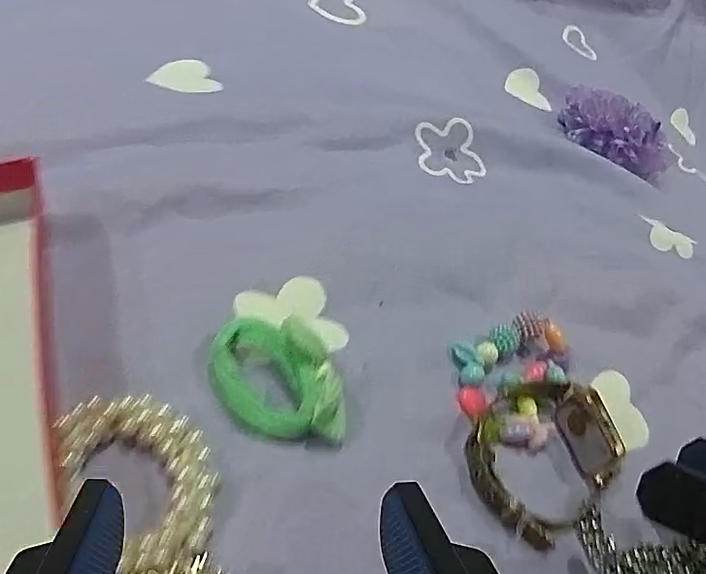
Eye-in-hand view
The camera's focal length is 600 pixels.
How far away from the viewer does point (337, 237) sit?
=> Close to 250mm.
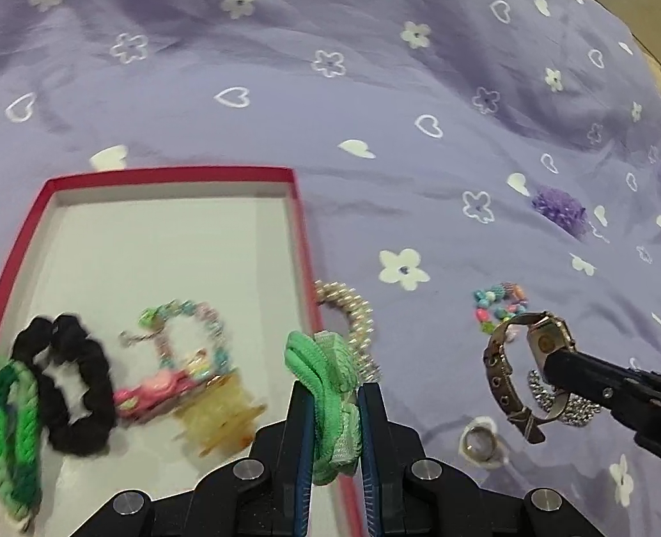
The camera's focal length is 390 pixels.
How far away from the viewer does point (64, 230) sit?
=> Close to 256mm.
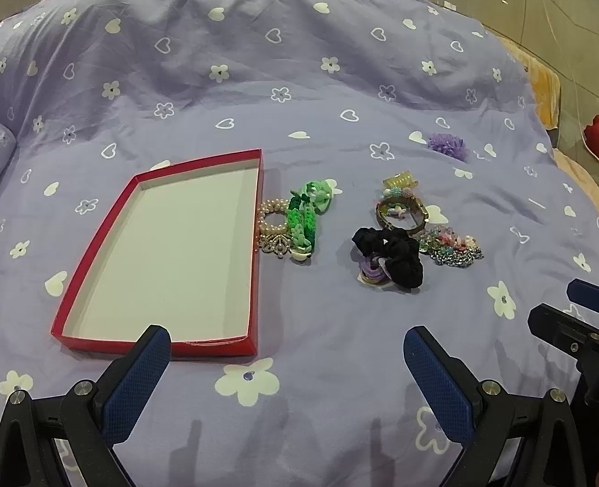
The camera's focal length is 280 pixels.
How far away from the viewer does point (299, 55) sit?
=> Close to 515mm.
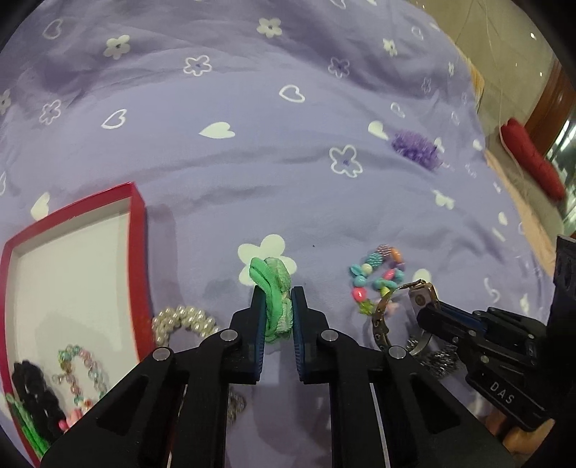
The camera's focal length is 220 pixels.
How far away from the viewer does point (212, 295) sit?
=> Close to 142mm.
